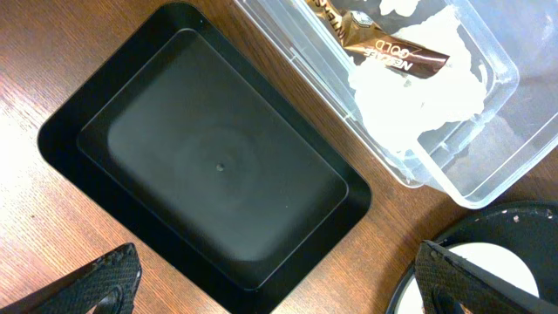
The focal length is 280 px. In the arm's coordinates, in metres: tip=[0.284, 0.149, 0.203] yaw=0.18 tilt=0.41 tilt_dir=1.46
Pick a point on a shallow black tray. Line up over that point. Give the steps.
Shallow black tray: at (177, 139)
Going straight down, the gripper lands at: (254, 175)
Gap right in the image ≈ -0.079 m
Gap up in the image ≈ 0.039 m
Image right, in the arm's axes = (cos(yaw), sin(yaw)) = (cos(0.18), sin(0.18)) = (0.984, 0.179)
Image up, in the arm's axes = (-sin(yaw), cos(yaw)) = (-0.179, 0.984)
Move = gap right · image right + gap up · image up = -0.079 · (0.984, 0.179) + 0.039 · (-0.179, 0.984) = (-0.085, 0.024) m
New position = tip + move = (0.284, 0.149) + (-0.085, 0.024) = (0.199, 0.173) m
Distance to move = √((-0.085)² + 0.024²) = 0.088 m
Lined up before the move (within 0.02 m)? 0.088 ≥ 0.02, so no
